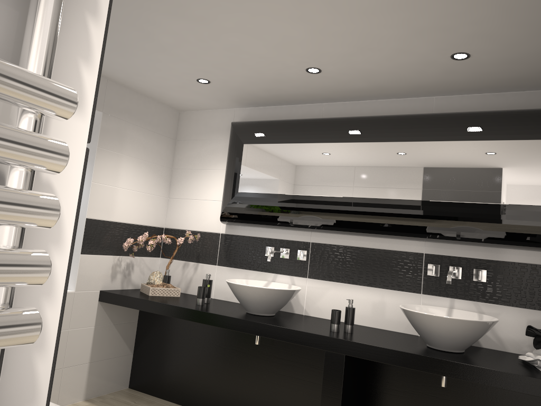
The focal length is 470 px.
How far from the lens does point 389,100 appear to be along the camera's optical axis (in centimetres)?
353

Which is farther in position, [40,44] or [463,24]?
[463,24]

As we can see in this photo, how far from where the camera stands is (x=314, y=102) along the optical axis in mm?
3813

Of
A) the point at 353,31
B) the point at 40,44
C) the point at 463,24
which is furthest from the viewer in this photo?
the point at 353,31

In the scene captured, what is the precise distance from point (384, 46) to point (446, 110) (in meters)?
0.92

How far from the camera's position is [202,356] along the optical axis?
375 cm

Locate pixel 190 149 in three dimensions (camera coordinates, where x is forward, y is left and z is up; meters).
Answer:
(4.38, 0.74, 0.36)

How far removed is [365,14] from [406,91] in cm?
112

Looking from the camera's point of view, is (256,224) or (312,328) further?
(256,224)

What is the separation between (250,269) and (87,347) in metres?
1.40

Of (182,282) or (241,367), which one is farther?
(182,282)

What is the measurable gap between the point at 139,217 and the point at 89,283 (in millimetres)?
715

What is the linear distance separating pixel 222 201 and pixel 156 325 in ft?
4.01

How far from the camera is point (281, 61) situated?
3.03 metres

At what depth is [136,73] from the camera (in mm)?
3557

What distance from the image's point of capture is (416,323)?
8.95 ft

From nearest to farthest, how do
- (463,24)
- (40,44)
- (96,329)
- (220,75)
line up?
(40,44) < (463,24) < (220,75) < (96,329)

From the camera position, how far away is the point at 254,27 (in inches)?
102

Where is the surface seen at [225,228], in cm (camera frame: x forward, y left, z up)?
(406, 39, -36)

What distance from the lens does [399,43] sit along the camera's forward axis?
8.55ft

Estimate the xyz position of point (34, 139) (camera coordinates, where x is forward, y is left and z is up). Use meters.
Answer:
(0.27, 0.14, 0.03)

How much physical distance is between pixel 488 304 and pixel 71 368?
9.88ft

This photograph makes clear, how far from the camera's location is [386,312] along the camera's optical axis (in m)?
3.30
